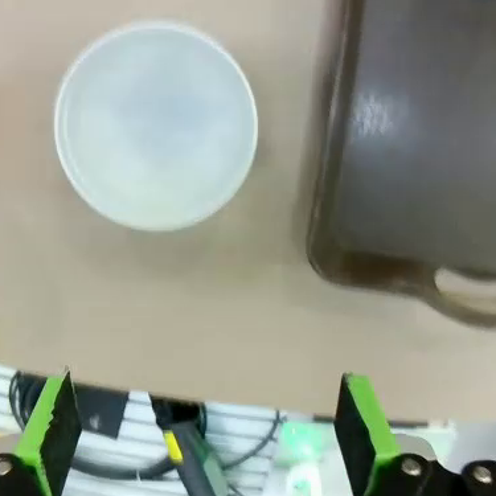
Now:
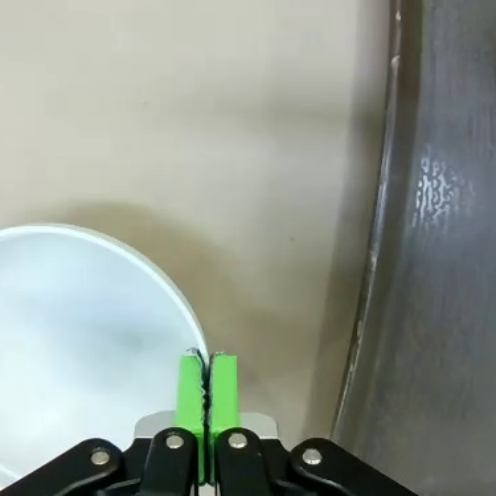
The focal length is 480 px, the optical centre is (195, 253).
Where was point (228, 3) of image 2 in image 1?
out of view
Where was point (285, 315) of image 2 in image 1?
[285, 87]
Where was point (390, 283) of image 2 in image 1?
[352, 70]
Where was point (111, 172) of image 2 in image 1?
out of view
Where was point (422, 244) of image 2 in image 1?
[370, 47]
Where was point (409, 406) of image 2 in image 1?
[369, 158]
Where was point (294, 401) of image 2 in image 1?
[291, 150]
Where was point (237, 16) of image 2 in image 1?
out of view
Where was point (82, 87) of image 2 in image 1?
out of view
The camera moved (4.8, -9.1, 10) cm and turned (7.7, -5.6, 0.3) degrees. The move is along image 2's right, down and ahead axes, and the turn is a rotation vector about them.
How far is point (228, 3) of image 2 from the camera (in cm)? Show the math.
Same point in image 1: out of view, so can't triangulate
Estimated depth ≈ 16.8 cm
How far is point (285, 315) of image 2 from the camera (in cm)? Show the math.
Same point in image 1: (285, 87)
Lens distortion: too large to triangulate
Estimated depth ≈ 19.1 cm
